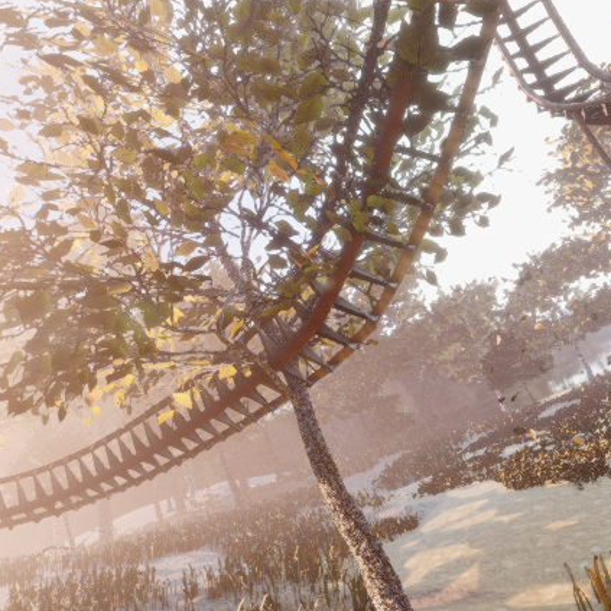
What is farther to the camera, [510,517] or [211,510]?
[211,510]

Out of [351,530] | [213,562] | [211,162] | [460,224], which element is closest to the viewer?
[211,162]

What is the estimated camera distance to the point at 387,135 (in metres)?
8.68

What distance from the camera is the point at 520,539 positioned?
16.1 m

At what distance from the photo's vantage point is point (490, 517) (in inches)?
779

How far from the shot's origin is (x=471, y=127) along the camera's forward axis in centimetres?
1034

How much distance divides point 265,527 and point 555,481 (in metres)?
20.7

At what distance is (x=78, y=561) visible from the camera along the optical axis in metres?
30.7

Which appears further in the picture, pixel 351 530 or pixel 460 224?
pixel 460 224

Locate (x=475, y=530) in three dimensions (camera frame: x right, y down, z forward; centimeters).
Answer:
(666, 883, 1880)

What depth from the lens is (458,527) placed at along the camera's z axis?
20.1m

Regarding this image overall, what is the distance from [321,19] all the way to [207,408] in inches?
469

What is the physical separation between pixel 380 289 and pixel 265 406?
53.7 meters

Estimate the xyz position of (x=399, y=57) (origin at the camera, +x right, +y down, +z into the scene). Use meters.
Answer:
(1.63, -4.36, 8.03)

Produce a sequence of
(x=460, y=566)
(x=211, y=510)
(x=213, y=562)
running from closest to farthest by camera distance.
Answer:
(x=460, y=566) < (x=213, y=562) < (x=211, y=510)

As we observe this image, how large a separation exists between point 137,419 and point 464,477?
20.4m

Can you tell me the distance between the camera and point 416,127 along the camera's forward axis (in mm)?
9273

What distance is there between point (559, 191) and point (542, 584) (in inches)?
2677

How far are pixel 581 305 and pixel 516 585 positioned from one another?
58.5 metres

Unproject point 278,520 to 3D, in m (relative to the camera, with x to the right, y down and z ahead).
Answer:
(-2.28, 17.09, 37.33)

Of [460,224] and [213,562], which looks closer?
[460,224]

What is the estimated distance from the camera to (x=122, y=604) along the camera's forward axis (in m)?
17.9

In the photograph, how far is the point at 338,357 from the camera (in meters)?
12.0
